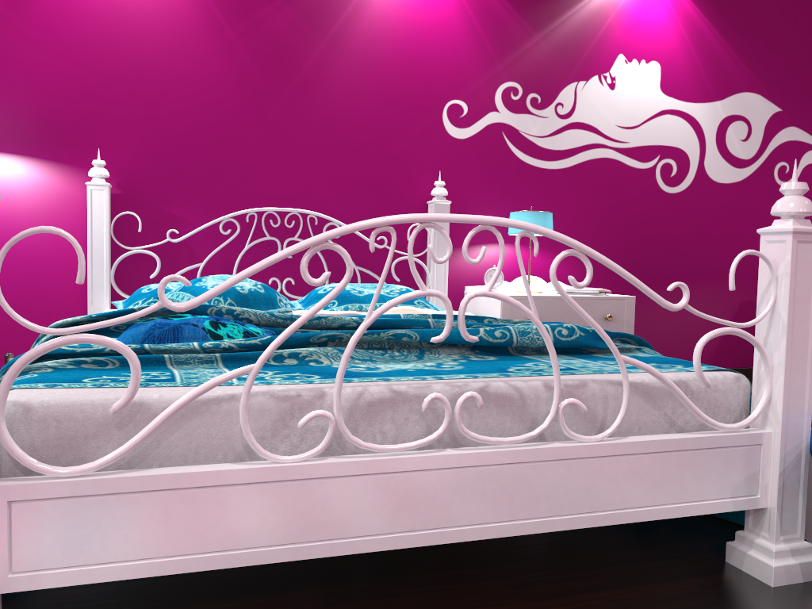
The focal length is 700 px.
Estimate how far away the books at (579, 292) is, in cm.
362.2
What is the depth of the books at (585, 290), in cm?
362.5
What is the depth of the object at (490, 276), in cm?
357.2
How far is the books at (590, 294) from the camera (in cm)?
362.5
